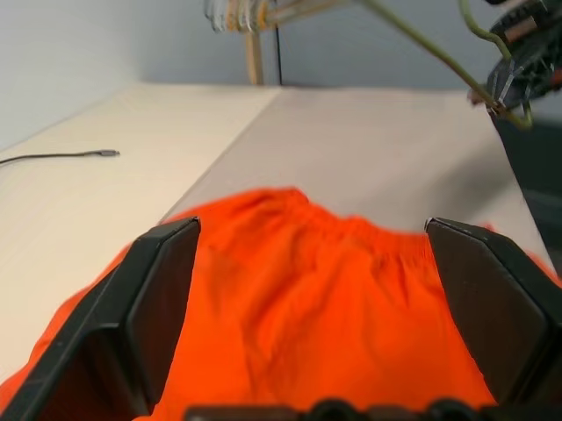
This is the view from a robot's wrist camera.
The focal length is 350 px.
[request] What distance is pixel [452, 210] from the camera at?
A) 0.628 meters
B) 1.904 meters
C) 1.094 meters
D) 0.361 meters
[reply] D
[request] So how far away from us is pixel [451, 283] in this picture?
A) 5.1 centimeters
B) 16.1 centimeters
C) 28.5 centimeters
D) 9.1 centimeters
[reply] D
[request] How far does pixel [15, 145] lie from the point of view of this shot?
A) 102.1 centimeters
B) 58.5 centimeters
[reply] B
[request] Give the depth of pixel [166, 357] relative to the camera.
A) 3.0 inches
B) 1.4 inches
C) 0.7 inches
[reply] A
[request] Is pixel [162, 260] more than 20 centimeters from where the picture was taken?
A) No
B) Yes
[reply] A
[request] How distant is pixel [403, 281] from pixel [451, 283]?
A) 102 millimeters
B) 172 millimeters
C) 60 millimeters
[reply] B
